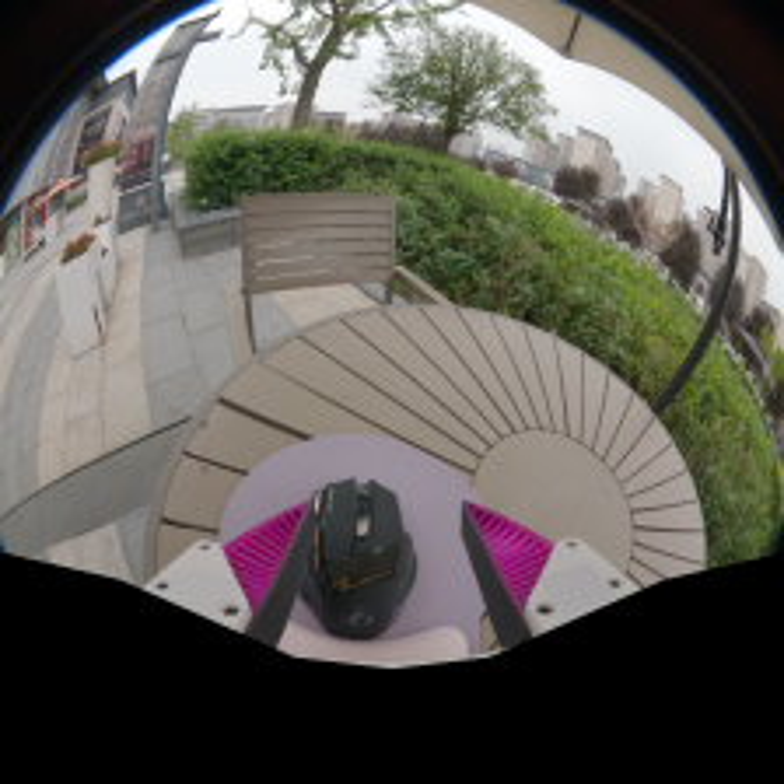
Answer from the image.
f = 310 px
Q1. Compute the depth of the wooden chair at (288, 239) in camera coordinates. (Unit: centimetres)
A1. 75.0cm

